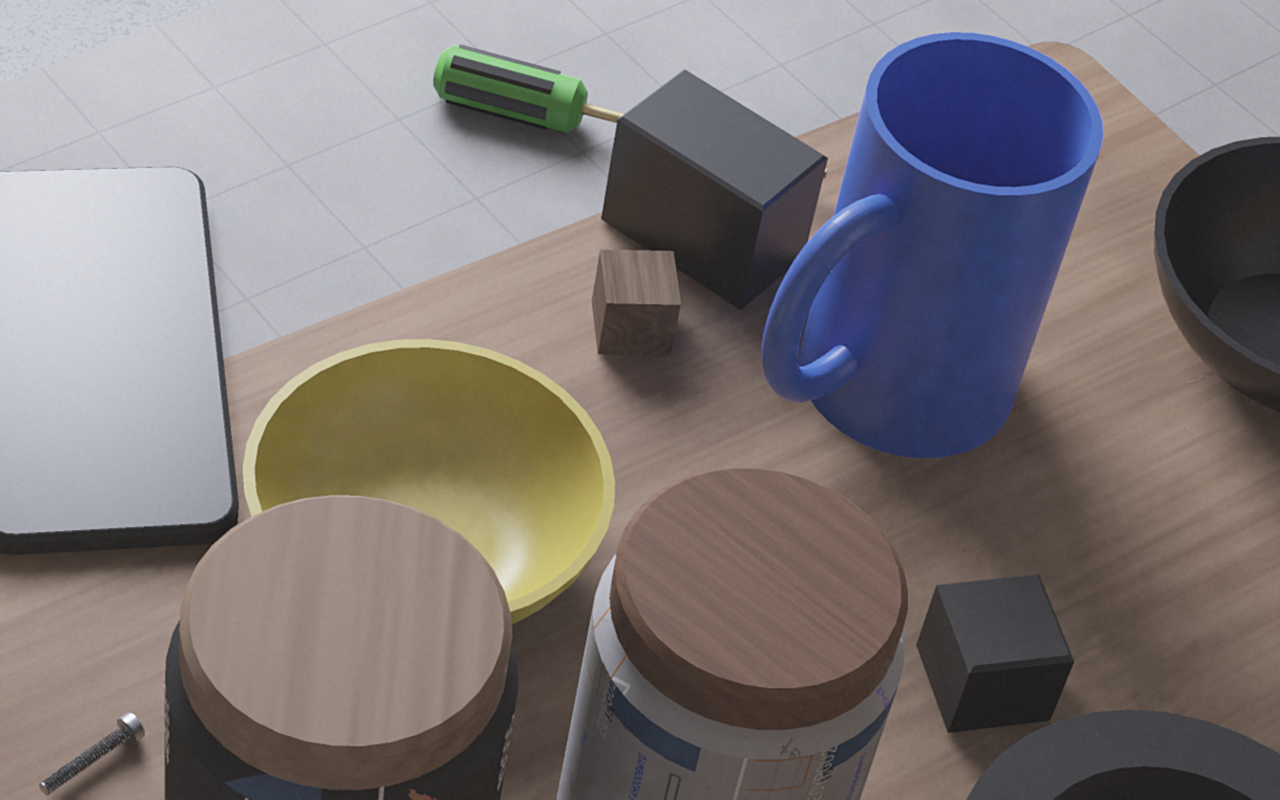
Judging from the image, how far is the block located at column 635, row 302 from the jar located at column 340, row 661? Best guess: 9.6 inches.
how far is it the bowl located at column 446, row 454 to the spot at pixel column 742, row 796 Roughly 7.3 inches in a straight line.
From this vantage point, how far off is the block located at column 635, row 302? Roughly 31.2 inches from the viewpoint.
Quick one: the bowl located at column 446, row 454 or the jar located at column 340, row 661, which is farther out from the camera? the bowl
